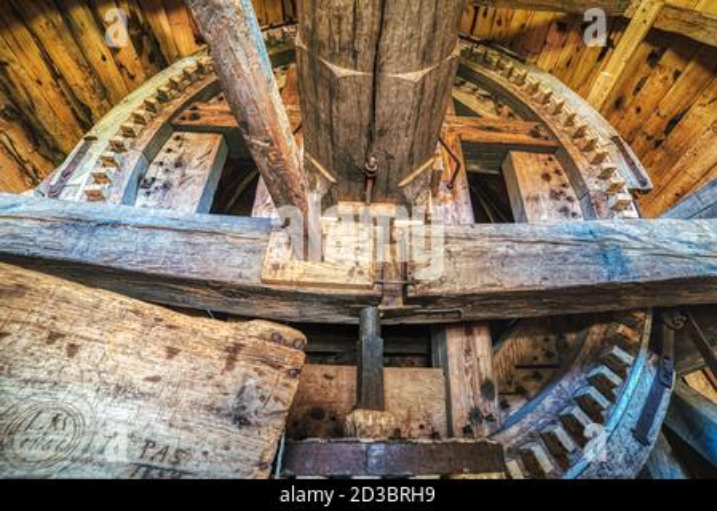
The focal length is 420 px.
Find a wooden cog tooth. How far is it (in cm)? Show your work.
Pixel: (559, 444)
Edges: (548, 427), (569, 465)
Apparent size = √((569 − 548)² + (465 − 427)²) = 43 px
True size ≈ 15.4 cm
Distance from the camera = focal length × true size / apparent size = 420 × 15.4 / 43 = 150.4 cm
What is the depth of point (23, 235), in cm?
139.7
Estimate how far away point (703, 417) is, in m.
1.746
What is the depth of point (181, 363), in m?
1.110
